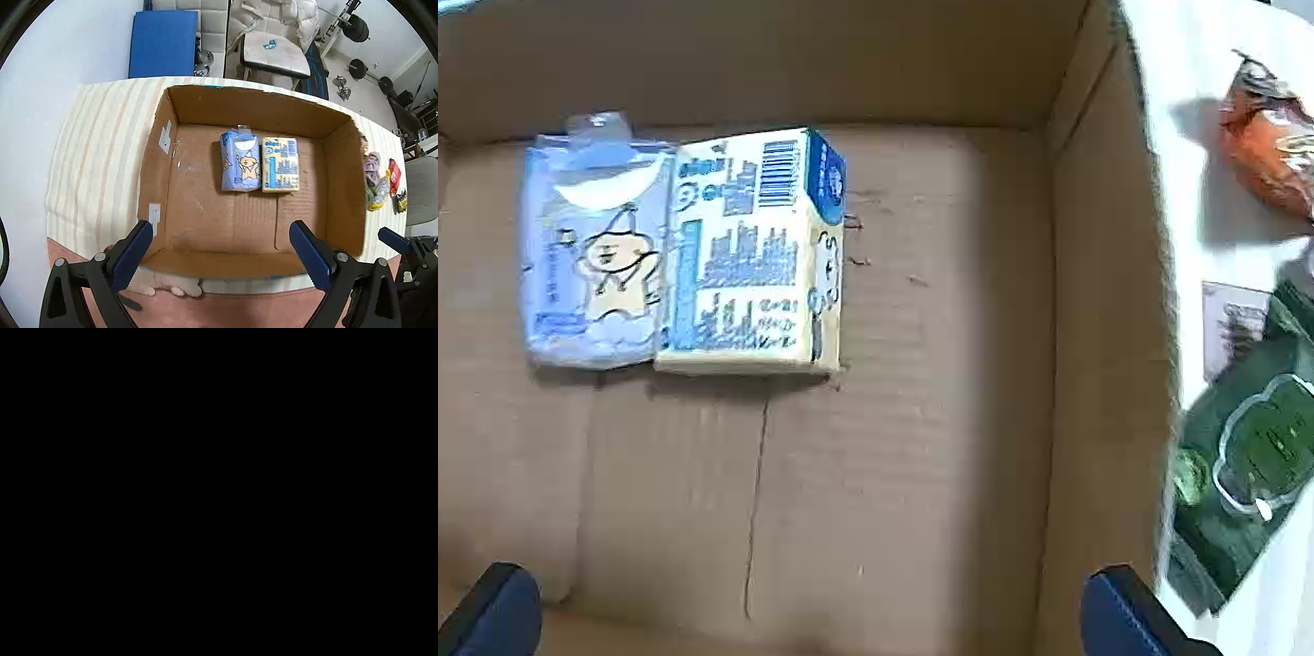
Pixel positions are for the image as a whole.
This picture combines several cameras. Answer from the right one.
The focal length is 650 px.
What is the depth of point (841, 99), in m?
0.280
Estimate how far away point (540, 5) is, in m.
0.217
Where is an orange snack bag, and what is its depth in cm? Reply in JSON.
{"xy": [1271, 146], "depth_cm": 23.8}
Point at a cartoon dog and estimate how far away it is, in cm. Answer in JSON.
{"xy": [596, 251], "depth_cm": 27.3}
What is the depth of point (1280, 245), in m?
0.273
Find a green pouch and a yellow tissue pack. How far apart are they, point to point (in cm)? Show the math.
Green pouch: at (1263, 447), depth ≈ 24.3 cm
Yellow tissue pack: at (755, 255), depth ≈ 24.7 cm
Difference in the image plane ≈ 24.0 cm
Depth difference = 24.7 - 24.3 = 0.4 cm
Distance = √(difference in the image plane² + depth difference²) = √(24.0² + 0.4²) = 24.0 cm
